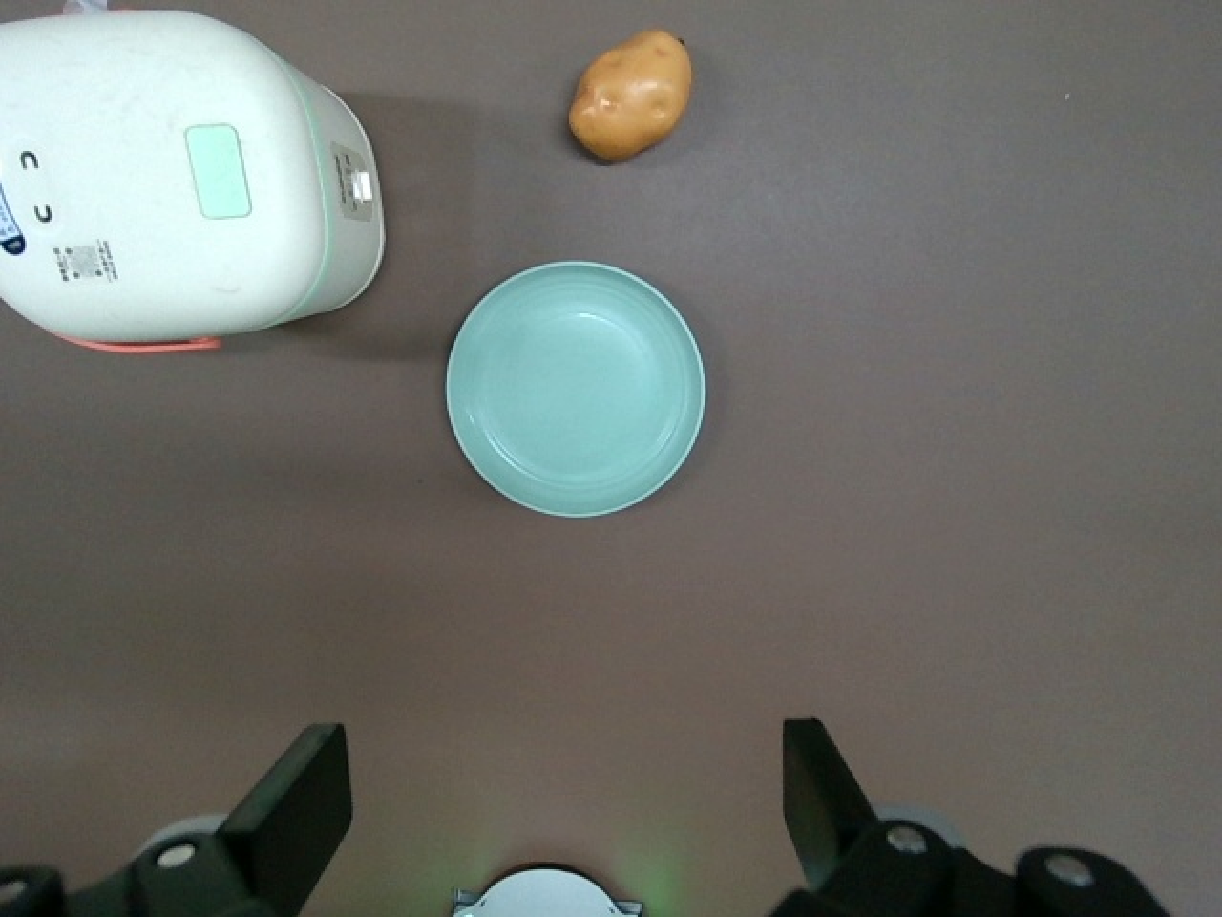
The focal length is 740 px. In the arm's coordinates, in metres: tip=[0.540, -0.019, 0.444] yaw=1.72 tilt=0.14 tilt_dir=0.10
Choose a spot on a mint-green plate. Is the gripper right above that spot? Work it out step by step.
Mint-green plate: pixel (575, 381)
Spot straight below the gripper: (612, 381)
Gap right in the picture ≈ -0.029 m
Gap up in the picture ≈ 0.000 m
Picture right, in the arm's axes = (cos(yaw), sin(yaw)) = (cos(1.72), sin(1.72)) = (-0.149, 0.989)
Picture up, in the arm's axes = (-sin(yaw), cos(yaw)) = (-0.989, -0.149)
Move = gap right × picture right + gap up × picture up = -0.029 × (-0.149, 0.989) + 0.000 × (-0.989, -0.149) = (0.004, -0.029) m
Target = tip + move = (0.540, -0.019) + (0.004, -0.029) = (0.544, -0.048) m
Length of the move = √(0.004² + (-0.029)²) = 0.029 m
Lined up (within 0.02 m)? 0.029 ≥ 0.02, so no
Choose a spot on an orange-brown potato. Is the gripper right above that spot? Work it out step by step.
Orange-brown potato: pixel (634, 90)
Spot straight below the gripper: (612, 381)
Gap right in the picture ≈ 0.021 m
Gap up in the picture ≈ 0.198 m
Picture right, in the arm's axes = (cos(yaw), sin(yaw)) = (cos(1.72), sin(1.72)) = (-0.149, 0.989)
Picture up, in the arm's axes = (-sin(yaw), cos(yaw)) = (-0.989, -0.149)
Move = gap right × picture right + gap up × picture up = 0.021 × (-0.149, 0.989) + 0.198 × (-0.989, -0.149) = (-0.199, -0.009) m
Target = tip + move = (0.540, -0.019) + (-0.199, -0.009) = (0.341, -0.028) m
Length of the move = √((-0.199)² + (-0.009)²) = 0.199 m
Lined up (within 0.02 m)? 0.199 ≥ 0.02, so no
